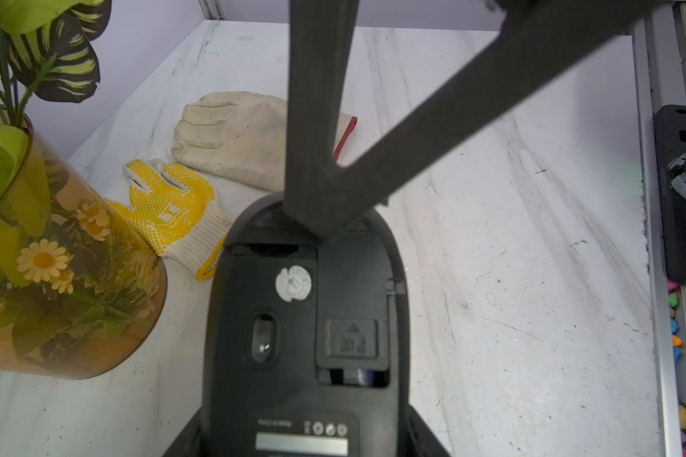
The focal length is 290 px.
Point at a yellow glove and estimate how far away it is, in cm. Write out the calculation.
Location: (175, 215)
Edge pixels: (152, 247), (197, 173)
Apparent span = √((197 − 152)² + (247 − 173)²) = 87 px
Actual span ≈ 10.5 cm
Depth = focal length × actual span / apparent span = 290 × 10.5 / 87 = 35.0 cm
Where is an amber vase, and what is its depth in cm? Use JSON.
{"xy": [45, 291], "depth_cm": 19.6}
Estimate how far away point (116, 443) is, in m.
0.247
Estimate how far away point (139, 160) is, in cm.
40.1
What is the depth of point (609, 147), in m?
0.303
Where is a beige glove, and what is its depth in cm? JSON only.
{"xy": [230, 134], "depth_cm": 38.7}
